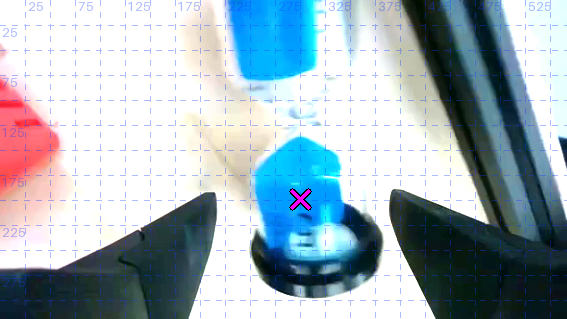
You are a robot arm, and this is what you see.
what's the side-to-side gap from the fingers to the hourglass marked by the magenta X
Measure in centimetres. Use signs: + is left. 0.6
